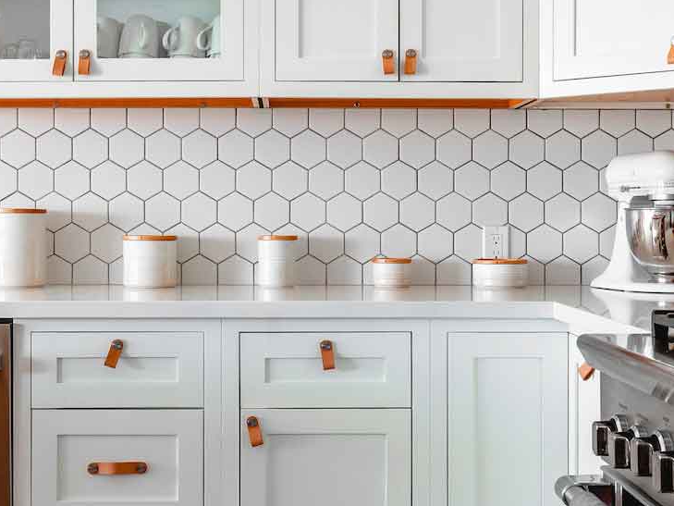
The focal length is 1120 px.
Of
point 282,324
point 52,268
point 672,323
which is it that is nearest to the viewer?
point 672,323

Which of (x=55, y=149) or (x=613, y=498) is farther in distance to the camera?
(x=55, y=149)

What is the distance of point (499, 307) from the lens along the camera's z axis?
8.08 feet

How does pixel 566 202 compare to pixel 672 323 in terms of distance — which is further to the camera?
pixel 566 202

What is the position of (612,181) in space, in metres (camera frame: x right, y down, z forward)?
(0.66, -0.17, 2.73)

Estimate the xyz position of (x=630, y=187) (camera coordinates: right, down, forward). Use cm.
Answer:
(69, -16, 269)

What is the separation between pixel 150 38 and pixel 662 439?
1.69 m

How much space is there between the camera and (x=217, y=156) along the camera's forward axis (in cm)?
301

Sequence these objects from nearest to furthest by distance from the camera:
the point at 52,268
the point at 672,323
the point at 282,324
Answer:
the point at 672,323
the point at 282,324
the point at 52,268

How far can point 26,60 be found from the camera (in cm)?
266

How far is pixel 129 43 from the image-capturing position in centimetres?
269

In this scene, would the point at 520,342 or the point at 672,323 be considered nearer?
the point at 672,323

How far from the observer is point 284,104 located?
2914 millimetres

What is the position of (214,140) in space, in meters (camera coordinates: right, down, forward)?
(-0.33, -0.31, 3.02)

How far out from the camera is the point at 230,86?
268cm

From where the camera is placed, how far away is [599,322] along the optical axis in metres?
2.15

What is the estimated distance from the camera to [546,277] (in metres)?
3.06

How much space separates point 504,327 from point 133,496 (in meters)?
0.88

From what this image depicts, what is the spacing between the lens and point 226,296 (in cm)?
267

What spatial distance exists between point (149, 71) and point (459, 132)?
2.85ft

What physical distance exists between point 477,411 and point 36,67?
1.31m

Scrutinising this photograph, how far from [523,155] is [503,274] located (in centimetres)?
40

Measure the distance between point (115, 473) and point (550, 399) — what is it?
0.95 metres
